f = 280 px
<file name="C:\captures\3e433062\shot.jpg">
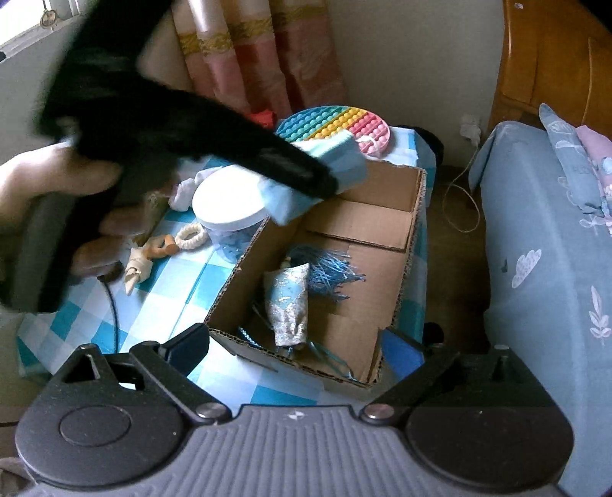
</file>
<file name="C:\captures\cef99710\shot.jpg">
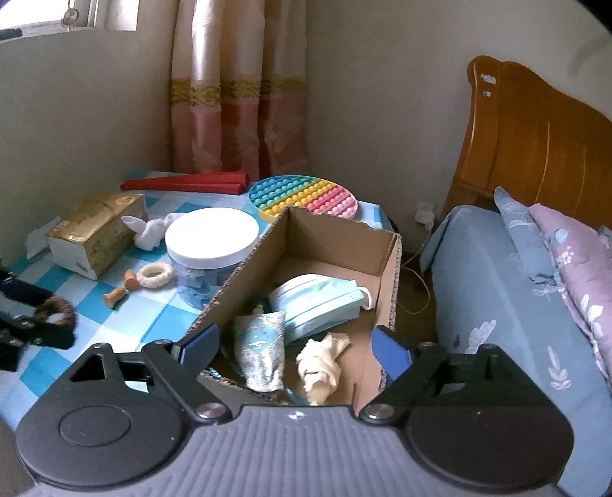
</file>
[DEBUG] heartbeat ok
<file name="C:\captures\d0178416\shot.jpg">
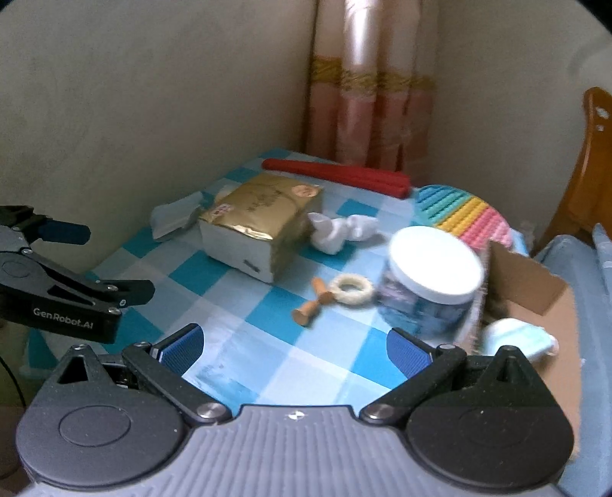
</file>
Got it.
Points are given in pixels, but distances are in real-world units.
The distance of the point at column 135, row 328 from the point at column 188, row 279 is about 0.083 m.
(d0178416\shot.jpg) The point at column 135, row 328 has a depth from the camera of 0.249 m.
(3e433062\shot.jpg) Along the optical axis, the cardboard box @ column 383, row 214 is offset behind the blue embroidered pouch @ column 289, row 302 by 0.084 m.
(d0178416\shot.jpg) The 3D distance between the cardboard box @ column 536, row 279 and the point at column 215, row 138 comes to 0.520 m.
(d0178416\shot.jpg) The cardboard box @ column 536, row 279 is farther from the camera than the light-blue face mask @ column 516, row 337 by 0.040 m.
